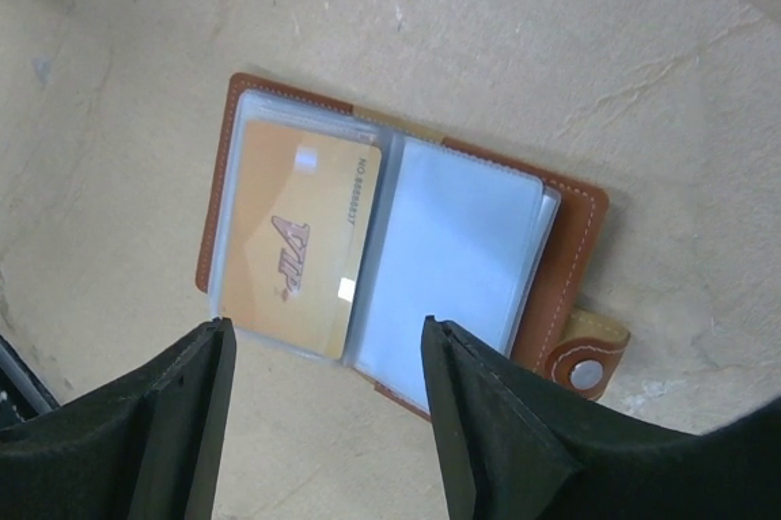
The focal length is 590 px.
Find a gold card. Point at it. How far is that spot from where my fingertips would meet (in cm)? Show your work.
Where the fingertips would meet: at (329, 307), depth ≈ 14.8 cm
Gold card: at (307, 173), depth ≈ 21.9 cm
Ahead = object depth - fingertip depth = 21.9 - 14.8 = 7.1 cm
Right of the fingertips ≈ -0.9 cm
Down from the fingertips ≈ -3.7 cm
Total distance = √(ahead² + right² + down²) = √(7.1² + (-0.9)² + (-3.7)²) = 8.1 cm
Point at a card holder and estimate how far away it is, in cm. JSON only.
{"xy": [564, 207], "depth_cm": 18.5}
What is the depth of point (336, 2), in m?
0.232
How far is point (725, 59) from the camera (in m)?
0.169
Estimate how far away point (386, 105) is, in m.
0.226
